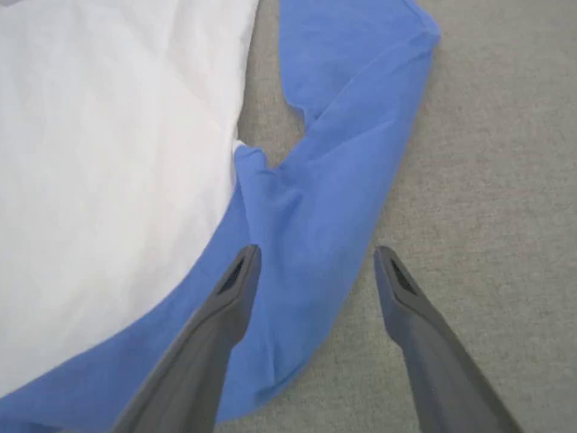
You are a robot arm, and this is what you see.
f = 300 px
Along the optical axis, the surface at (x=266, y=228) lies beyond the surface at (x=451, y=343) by 72 mm.
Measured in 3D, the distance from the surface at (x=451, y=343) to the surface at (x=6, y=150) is 252 mm.
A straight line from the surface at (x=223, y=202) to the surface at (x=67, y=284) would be 81 mm long.
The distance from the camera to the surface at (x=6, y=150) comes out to 189 mm.
